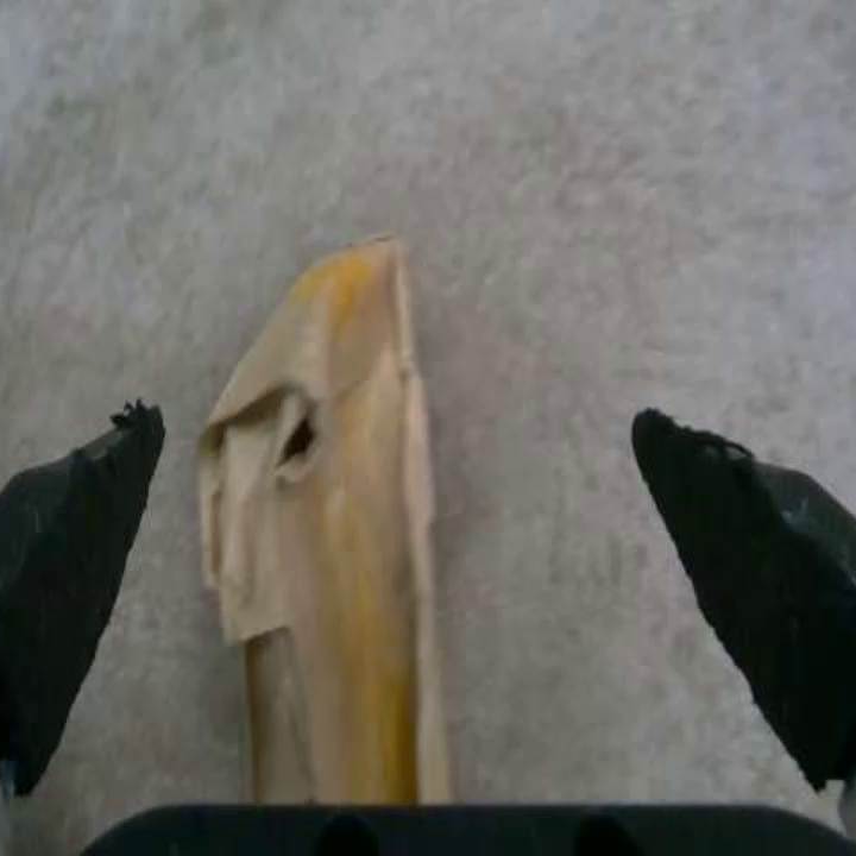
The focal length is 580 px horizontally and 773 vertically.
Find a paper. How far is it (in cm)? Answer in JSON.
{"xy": [341, 498], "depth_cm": 15.9}
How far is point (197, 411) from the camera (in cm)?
20.6
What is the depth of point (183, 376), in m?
0.208
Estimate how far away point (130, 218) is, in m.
0.219
